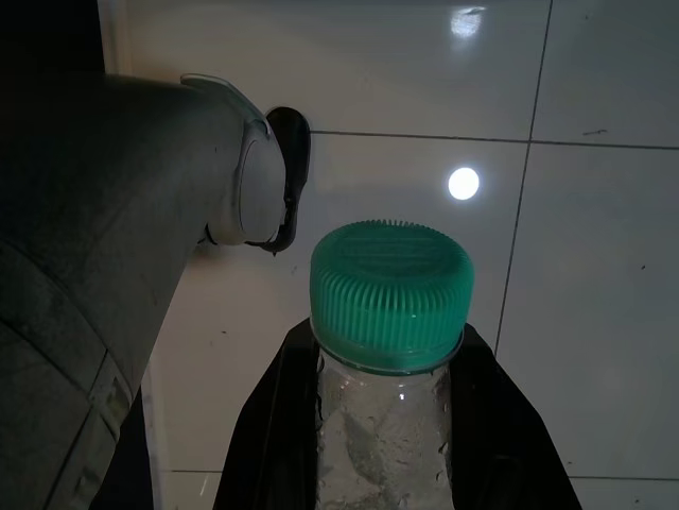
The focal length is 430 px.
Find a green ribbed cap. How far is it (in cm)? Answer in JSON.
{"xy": [393, 284], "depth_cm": 6.8}
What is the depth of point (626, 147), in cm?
57.4
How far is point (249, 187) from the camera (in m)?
0.255
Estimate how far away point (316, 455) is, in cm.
7.9
